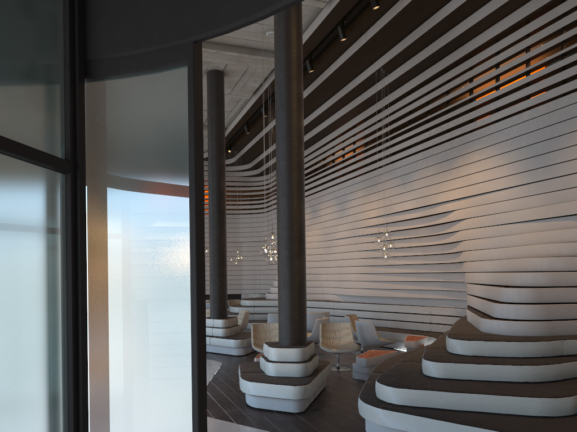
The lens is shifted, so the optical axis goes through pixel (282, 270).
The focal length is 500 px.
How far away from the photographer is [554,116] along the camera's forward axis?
21.9 feet

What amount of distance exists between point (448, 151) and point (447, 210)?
103 cm

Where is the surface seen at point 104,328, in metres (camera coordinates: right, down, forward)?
(-0.67, 0.22, 1.87)

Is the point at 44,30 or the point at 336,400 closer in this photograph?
the point at 44,30

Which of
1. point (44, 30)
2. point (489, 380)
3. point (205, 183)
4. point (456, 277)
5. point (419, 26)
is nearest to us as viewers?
point (44, 30)

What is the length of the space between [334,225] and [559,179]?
6863 millimetres

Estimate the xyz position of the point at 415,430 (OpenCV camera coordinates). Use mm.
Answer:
(1172, 1428, 4401)

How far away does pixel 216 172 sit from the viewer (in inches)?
415

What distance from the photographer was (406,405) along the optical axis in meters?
4.66

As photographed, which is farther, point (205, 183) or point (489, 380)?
point (205, 183)

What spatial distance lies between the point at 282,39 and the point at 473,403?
4.93 meters

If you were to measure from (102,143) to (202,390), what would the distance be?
3.27ft

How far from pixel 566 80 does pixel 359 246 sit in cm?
591

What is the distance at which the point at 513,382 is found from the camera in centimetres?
479

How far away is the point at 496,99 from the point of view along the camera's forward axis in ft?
25.4

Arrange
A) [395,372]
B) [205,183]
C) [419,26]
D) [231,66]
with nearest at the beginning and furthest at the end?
[395,372] → [419,26] → [231,66] → [205,183]

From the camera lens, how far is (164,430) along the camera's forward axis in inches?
70.8

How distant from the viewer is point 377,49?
9.20m

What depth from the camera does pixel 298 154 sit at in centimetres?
642

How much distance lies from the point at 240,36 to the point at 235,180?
9.72 metres

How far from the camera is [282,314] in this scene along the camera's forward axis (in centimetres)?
642

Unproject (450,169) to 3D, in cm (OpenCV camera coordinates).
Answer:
(294, -176, 871)
